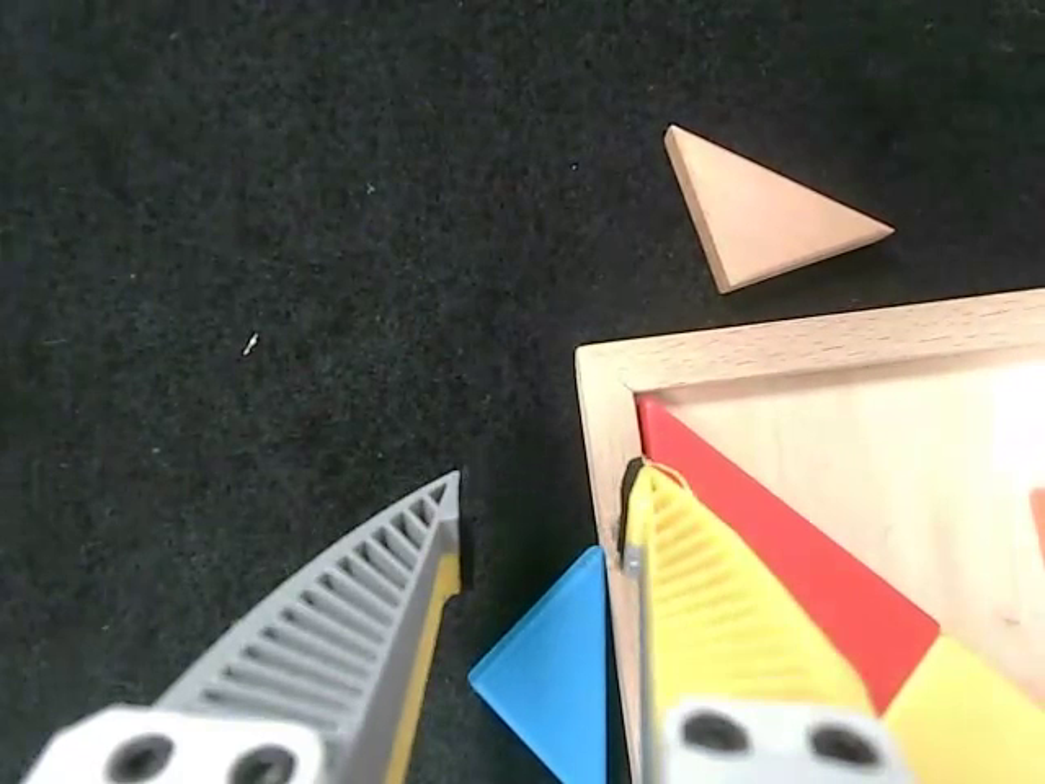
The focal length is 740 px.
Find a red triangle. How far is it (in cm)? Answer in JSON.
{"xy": [815, 554], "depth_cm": 13.6}
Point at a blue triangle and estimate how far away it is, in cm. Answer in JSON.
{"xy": [547, 670], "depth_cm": 13.3}
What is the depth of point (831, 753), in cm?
7.1
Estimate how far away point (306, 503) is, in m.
0.15
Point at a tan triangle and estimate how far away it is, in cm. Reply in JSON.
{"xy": [768, 211], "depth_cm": 14.8}
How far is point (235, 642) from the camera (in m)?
0.09
